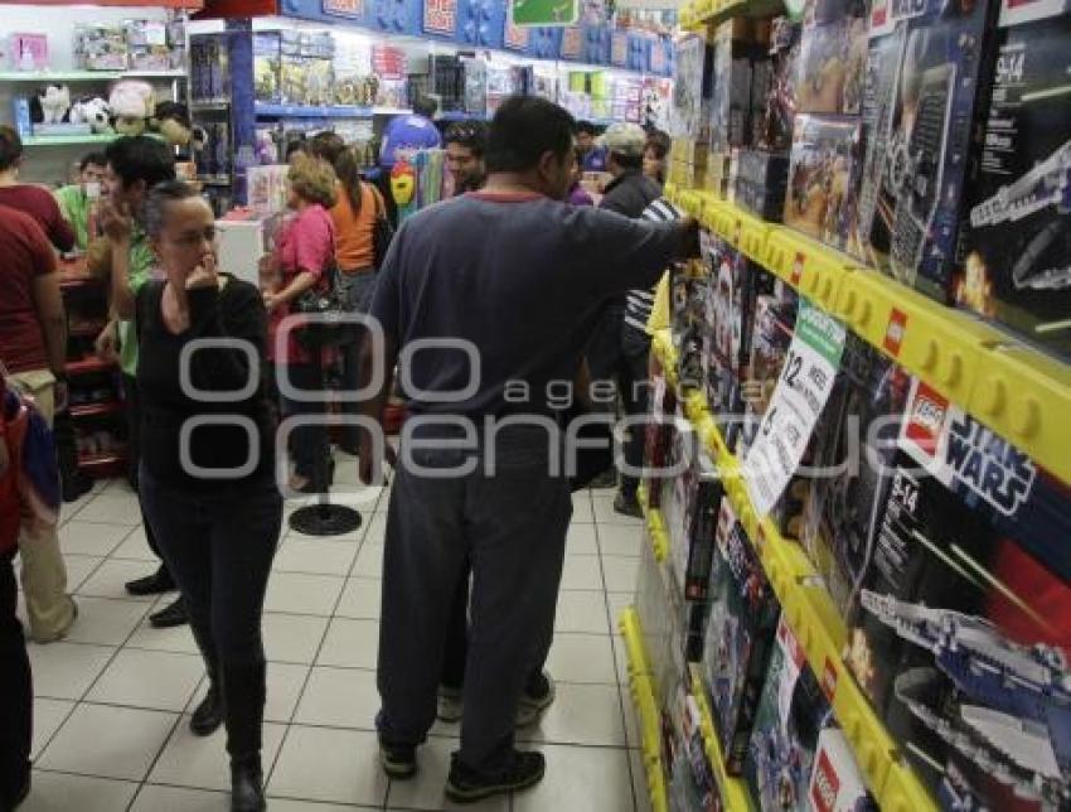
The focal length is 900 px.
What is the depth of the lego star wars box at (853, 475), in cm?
115.4
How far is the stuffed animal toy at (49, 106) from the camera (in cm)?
559.0
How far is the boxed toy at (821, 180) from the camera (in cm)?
125.6
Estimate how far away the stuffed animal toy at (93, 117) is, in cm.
569.9
